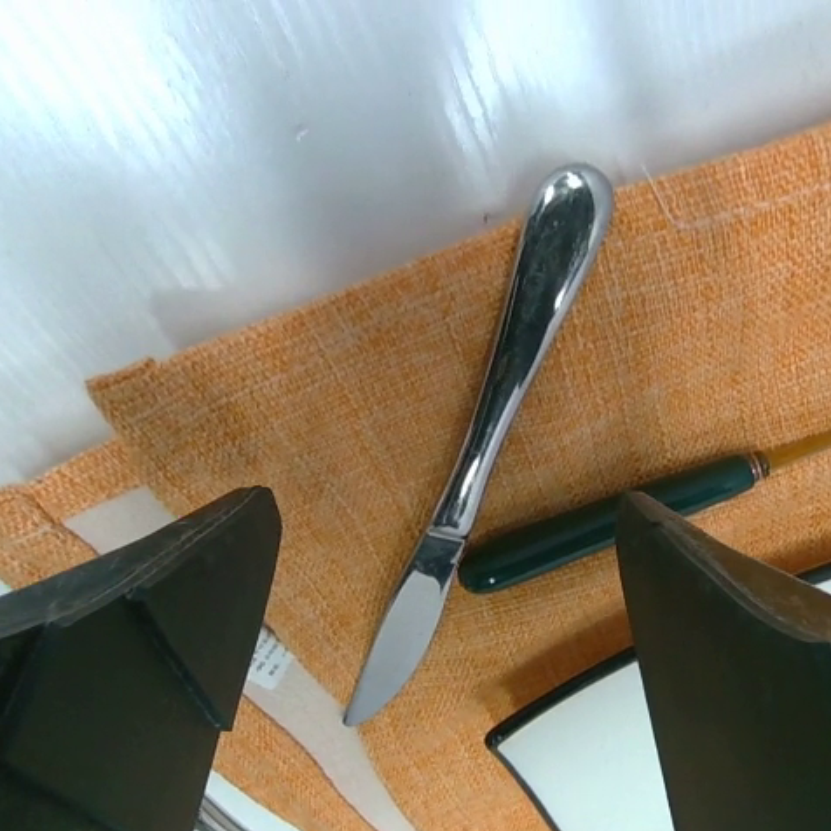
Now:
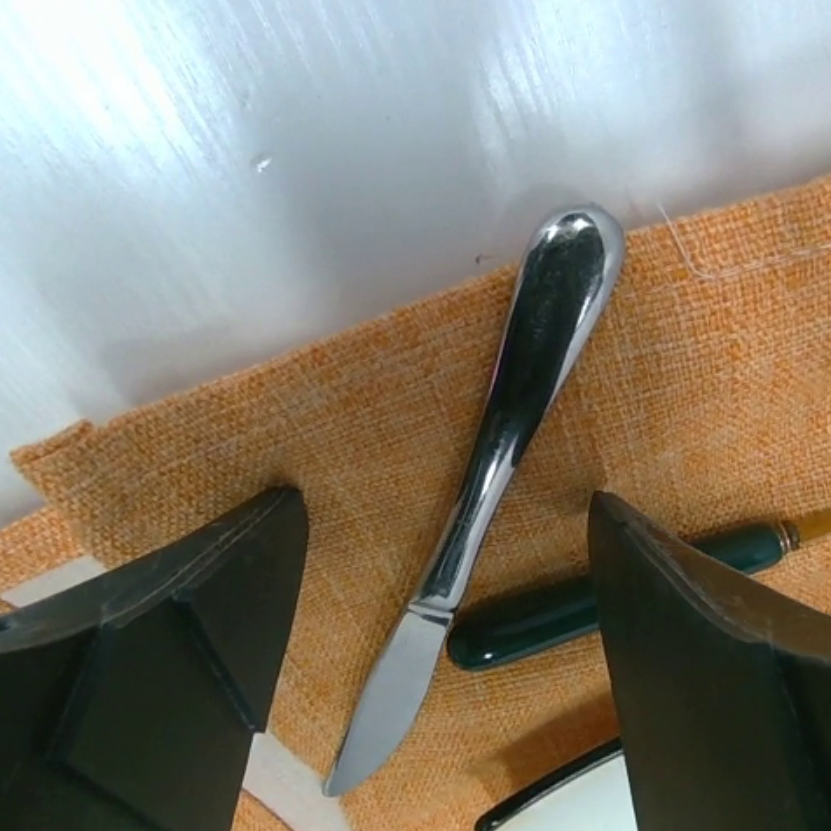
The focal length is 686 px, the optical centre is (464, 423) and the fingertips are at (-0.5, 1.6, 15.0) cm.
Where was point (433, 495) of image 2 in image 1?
[448, 429]
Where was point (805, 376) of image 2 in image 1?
[770, 317]
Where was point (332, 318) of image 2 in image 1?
[358, 267]
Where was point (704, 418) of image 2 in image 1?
[683, 355]
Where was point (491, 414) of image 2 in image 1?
[499, 354]
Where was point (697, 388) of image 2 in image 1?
[677, 327]
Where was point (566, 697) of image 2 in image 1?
[566, 621]
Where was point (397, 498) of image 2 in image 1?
[417, 436]
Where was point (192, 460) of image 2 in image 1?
[239, 398]
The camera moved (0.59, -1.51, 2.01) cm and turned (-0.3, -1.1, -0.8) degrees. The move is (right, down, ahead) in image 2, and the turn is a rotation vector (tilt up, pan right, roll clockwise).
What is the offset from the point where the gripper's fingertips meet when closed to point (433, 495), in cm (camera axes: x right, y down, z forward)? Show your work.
In image 1: (448, 429)
Lens distortion: small
Corrected for the turn = (448, 429) rotated by (0.3, 1.1, 0.8) degrees = (461, 425)
Shift in y = 425 - 495 = -70 px
Pixels from centre = 425 - 423 = 2 px
Depth = (focal length · move down - pixels from centre · move ahead) / shift = (686 · (-1.51) - 2 · 2.01) / (-70) = (-1035.86 - 4.02) / (-70) = -1039.88 / (-70) = 14.9 cm
Right of the camera = (x - centre x) · depth / focal length = (433 - 464) · 14.9 / 686 = -0.7 cm
Down from the camera = (y - centre y) · depth / focal length = (495 - 423) · 14.9 / 686 = 1.6 cm
From the fingertips = (right, down, depth) - fingertips = (-0.7, 1.6, 14.9) - (-0.5, 1.6, 15.0) = (-0.2, 0.0, -0.1) cm
Between the fingers? yes
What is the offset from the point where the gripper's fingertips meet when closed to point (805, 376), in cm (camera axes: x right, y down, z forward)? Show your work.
In image 1: (770, 317)
Lens distortion: small
Corrected for the turn = (770, 317) rotated by (0.3, 1.1, 0.8) degrees = (788, 317)
Shift in y = 317 - 376 = -59 px
Pixels from centre = 317 - 423 = -106 px
Depth = (focal length · move down - pixels from centre · move ahead) / shift = (686 · (-1.51) - (-106) · 2.01) / (-59) = (-1035.86 - (-213.06)) / (-59) = -822.8 / (-59) = 13.9 cm
Right of the camera = (x - centre x) · depth / focal length = (805 - 464) · 13.9 / 686 = 6.9 cm
Down from the camera = (y - centre y) · depth / focal length = (376 - 423) · 13.9 / 686 = -1.0 cm
From the fingertips = (right, down, depth) - fingertips = (6.9, -1.0, 13.9) - (-0.5, 1.6, 15.0) = (7.4, -2.6, -1.1) cm
Between the fingers? no
